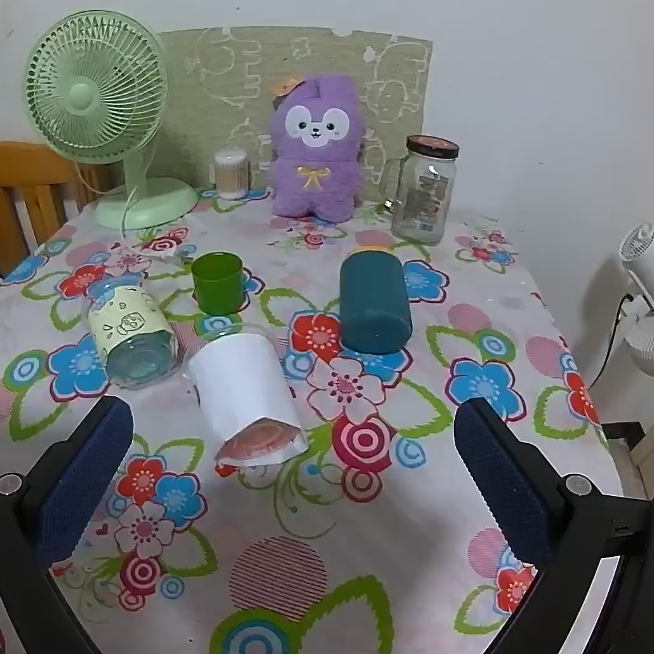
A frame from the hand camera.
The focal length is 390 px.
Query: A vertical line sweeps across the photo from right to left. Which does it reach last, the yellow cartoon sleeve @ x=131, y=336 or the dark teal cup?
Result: The yellow cartoon sleeve.
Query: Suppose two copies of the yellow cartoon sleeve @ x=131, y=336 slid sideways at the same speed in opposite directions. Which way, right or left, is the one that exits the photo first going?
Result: Left.
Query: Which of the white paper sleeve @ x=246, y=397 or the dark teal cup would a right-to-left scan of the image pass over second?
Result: The white paper sleeve.
